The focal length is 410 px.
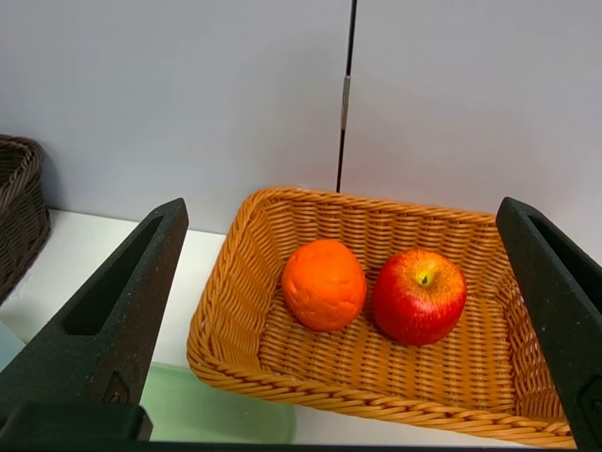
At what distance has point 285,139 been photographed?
14.08 inches

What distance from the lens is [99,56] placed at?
332 mm

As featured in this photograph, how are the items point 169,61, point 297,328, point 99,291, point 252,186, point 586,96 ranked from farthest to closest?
point 252,186
point 297,328
point 169,61
point 586,96
point 99,291

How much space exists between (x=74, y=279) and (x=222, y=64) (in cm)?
28.0

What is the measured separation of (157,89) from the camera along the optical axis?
13.60 inches

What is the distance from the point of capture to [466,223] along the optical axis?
14.59 inches

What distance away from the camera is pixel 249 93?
33.0 cm

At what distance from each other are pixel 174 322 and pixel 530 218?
0.36 m

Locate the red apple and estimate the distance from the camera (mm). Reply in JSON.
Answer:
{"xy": [419, 296], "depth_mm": 319}

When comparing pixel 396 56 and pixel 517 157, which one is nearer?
pixel 396 56

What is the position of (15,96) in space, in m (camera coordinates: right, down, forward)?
(-0.267, -0.121, 0.382)

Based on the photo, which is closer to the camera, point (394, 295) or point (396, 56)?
point (396, 56)

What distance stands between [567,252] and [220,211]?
0.38m

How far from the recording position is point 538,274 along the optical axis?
0.10 meters

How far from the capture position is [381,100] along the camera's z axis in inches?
12.29

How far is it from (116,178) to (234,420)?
27.5cm

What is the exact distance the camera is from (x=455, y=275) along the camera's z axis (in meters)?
0.33

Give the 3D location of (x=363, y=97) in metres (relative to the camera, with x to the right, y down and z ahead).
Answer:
(0.048, -0.098, 0.313)
